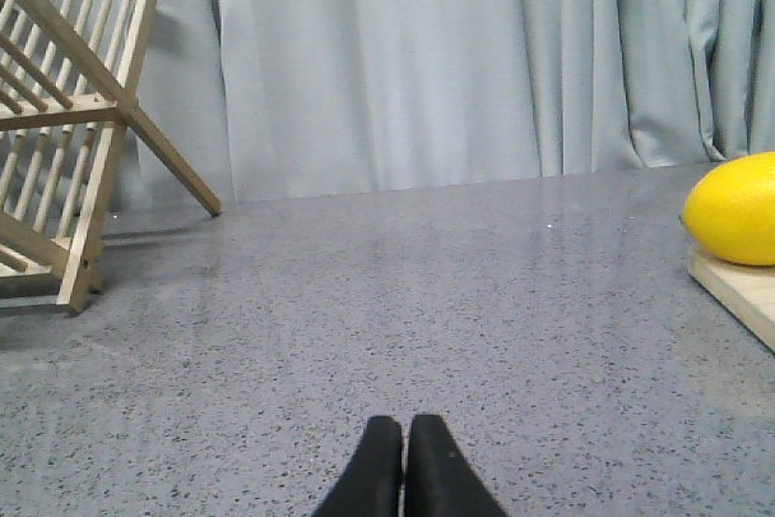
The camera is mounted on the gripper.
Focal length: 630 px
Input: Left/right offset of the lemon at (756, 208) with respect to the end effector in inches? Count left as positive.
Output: -7.8
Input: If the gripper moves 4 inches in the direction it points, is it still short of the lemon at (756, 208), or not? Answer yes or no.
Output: yes
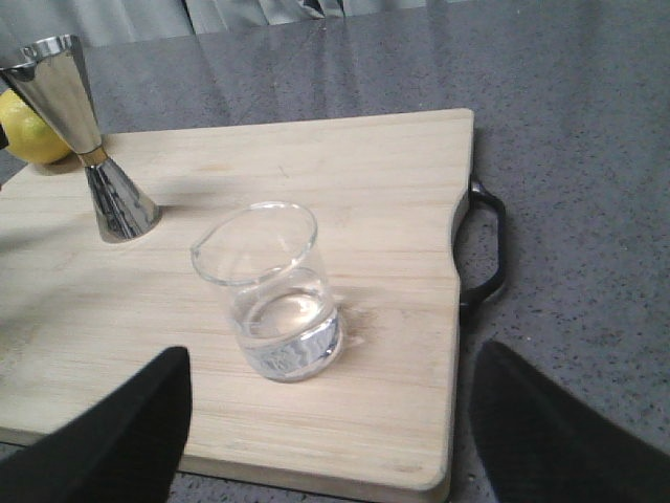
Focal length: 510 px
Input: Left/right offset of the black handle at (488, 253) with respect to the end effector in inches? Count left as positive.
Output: -3.2
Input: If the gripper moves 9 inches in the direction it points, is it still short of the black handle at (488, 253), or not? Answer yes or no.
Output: no
